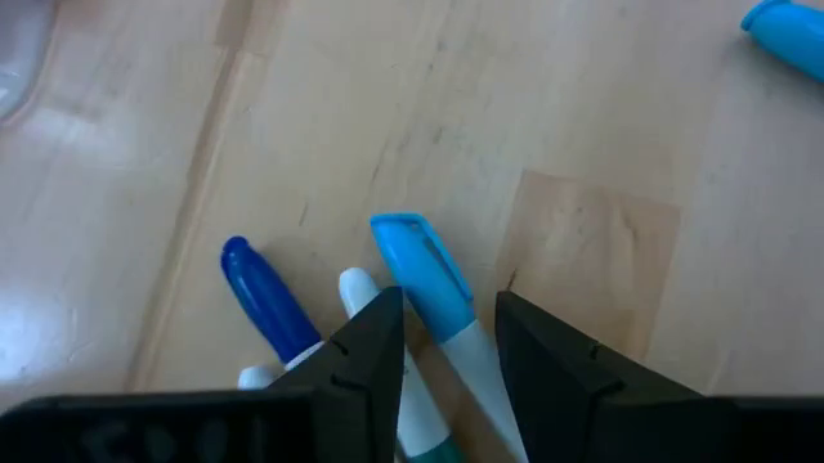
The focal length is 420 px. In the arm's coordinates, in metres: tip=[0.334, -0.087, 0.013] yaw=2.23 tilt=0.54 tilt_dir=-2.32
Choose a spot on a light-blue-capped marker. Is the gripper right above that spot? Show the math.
Light-blue-capped marker: pixel (421, 268)
Where the gripper would land: (454, 308)
Gap right in the picture ≈ -0.008 m
Gap up in the picture ≈ 0.010 m
Picture right, in the arm's axes = (cos(yaw), sin(yaw)) = (cos(2.23), sin(2.23)) = (-0.612, 0.790)
Picture up, in the arm's axes = (-sin(yaw), cos(yaw)) = (-0.790, -0.612)
Move = gap right × picture right + gap up × picture up = -0.008 × (-0.612, 0.790) + 0.010 × (-0.790, -0.612) = (-0.003, -0.012) m
Goal = tip + move = (0.334, -0.087) + (-0.003, -0.012) = (0.331, -0.099) m
Length of the move = √((-0.003)² + (-0.012)²) = 0.012 m
Lined up (within 0.02 m)? 0.012 < 0.02, so yes
